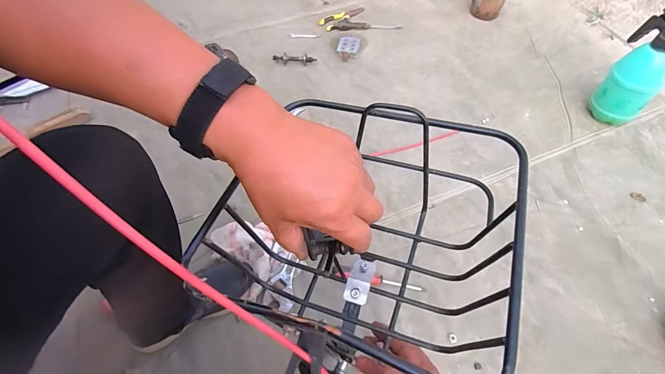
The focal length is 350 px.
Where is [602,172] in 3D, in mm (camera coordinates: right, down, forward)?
(705, -39, 906)

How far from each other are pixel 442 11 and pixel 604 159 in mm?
772

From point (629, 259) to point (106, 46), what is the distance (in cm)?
101.9

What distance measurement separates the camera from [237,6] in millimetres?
1422

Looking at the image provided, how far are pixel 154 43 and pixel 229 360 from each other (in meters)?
0.652

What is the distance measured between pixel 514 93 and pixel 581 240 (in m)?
0.476

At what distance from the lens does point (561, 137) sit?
0.972m

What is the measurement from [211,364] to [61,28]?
0.666 metres

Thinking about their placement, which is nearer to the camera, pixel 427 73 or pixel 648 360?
pixel 648 360

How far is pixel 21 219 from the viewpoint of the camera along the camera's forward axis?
39.4 cm

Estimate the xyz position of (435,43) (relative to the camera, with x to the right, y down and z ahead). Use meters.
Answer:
(0.355, -0.496, 1.202)

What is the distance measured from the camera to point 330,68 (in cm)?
114.5

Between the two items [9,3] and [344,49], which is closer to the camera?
[9,3]

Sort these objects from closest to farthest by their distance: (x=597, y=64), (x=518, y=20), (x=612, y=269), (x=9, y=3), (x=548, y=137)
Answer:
(x=9, y=3)
(x=612, y=269)
(x=548, y=137)
(x=597, y=64)
(x=518, y=20)

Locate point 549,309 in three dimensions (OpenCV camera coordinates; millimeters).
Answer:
(460, 260, 737)

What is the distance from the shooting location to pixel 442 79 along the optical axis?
3.616ft

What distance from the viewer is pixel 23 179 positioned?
15.10 inches

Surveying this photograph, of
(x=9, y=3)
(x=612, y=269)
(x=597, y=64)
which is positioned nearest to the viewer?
(x=9, y=3)

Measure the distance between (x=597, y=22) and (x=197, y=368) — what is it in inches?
64.47

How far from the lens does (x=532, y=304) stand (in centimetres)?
74.7

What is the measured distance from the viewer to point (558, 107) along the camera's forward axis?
102.8cm

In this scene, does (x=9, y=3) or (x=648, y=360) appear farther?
(x=648, y=360)

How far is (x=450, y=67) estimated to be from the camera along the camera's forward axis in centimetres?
112.9
